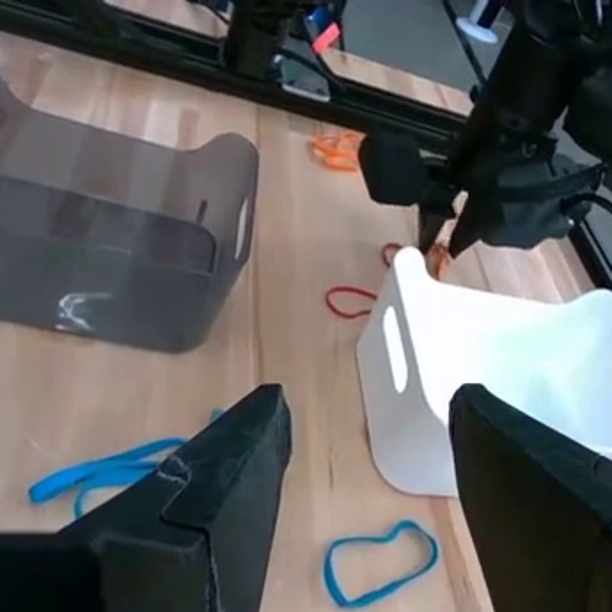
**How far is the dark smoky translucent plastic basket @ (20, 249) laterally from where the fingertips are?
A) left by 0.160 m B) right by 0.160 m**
A

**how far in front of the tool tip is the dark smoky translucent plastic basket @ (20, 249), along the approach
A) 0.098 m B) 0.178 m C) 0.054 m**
B

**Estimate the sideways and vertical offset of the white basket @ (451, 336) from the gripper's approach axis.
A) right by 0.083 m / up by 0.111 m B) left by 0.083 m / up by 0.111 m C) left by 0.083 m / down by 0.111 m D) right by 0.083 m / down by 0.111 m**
D

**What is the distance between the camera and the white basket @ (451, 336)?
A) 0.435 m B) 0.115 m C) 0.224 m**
A

